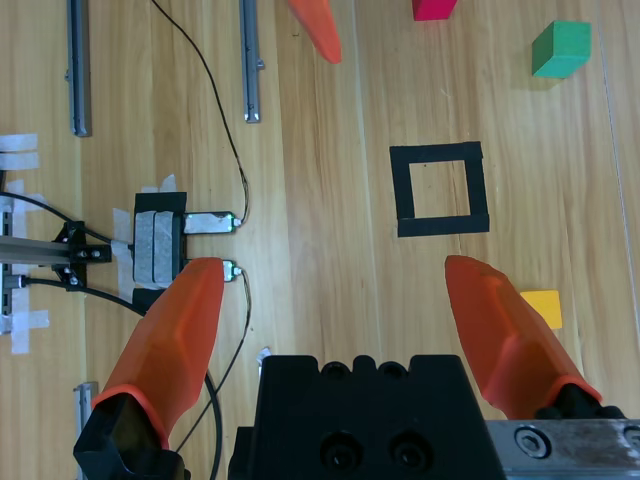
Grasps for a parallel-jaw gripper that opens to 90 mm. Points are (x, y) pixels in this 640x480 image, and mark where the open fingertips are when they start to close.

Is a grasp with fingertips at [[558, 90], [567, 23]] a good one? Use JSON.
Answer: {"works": true}

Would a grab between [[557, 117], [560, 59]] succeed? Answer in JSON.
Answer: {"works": false, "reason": "finger_hits_object"}

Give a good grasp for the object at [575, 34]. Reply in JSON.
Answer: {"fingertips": [[516, 48], [591, 55]]}

